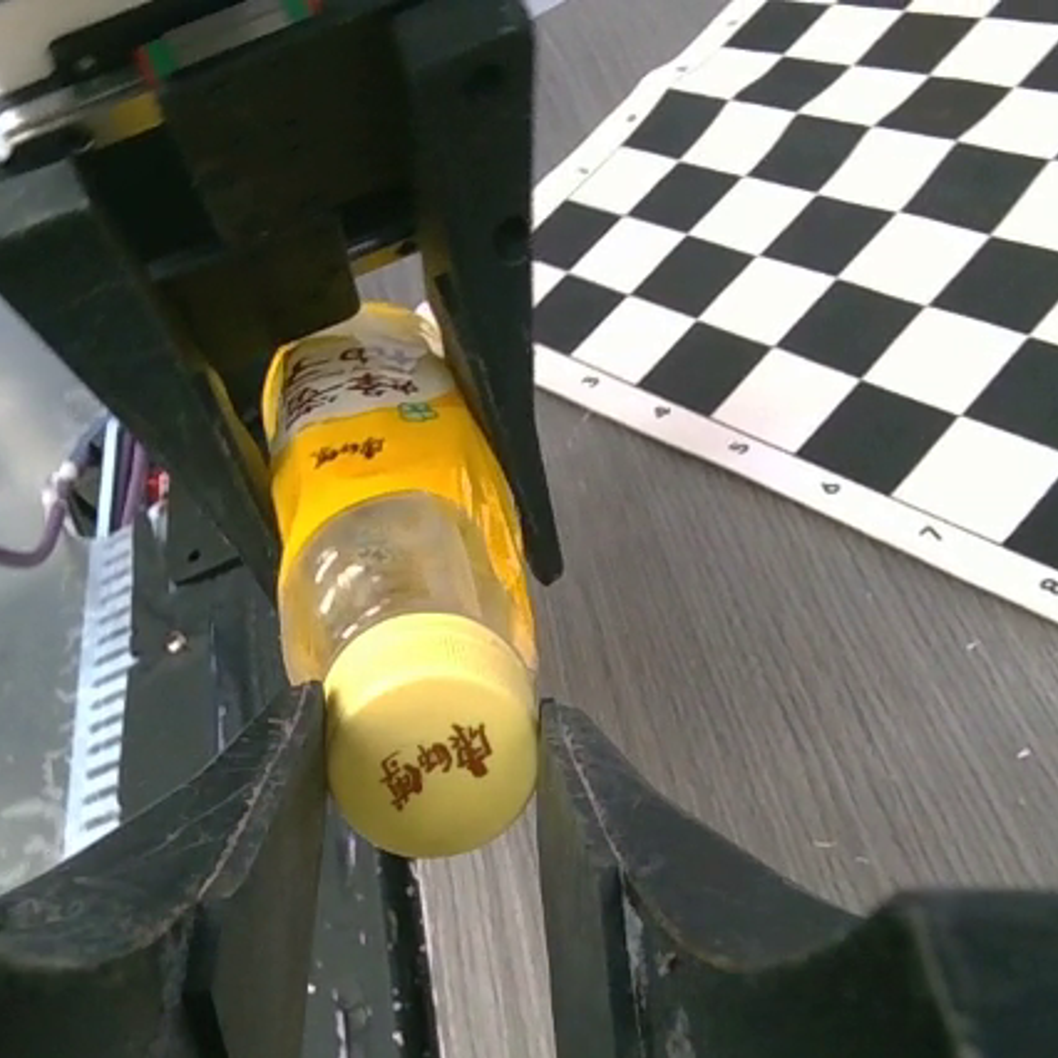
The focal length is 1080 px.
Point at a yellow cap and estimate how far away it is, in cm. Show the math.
Position in the image: (428, 684)
Edge pixels: (429, 614), (436, 854)
Size in pixels = √((436 − 429)² + (854 − 614)²) = 240 px
Real size ≈ 3.4 cm
Distance from the camera = focal length × real size ÷ size in pixels = 1080 × 3.4 ÷ 240 = 15.3 cm
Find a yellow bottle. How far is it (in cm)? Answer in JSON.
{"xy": [406, 609], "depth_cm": 16.3}
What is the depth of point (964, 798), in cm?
27.6
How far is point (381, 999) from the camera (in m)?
0.313
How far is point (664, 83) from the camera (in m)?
0.508
